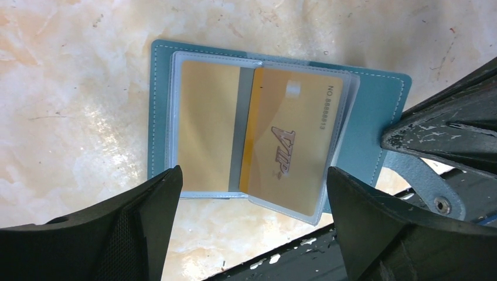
The estimate for the length of the gold card at (209, 79) is 0.086 meters.
The actual distance between the gold card at (209, 79) and the tan credit card at (295, 96) is close to 0.054 meters.
Width-wise, the gold card at (209, 79) comes in at 0.035 meters.
The camera is separated from the tan credit card at (295, 96) by 0.141 meters.
The real width of the tan credit card at (295, 96) is roughly 0.053 meters.
In camera coordinates, the gold card at (209, 79) has a depth of 0.155 meters.
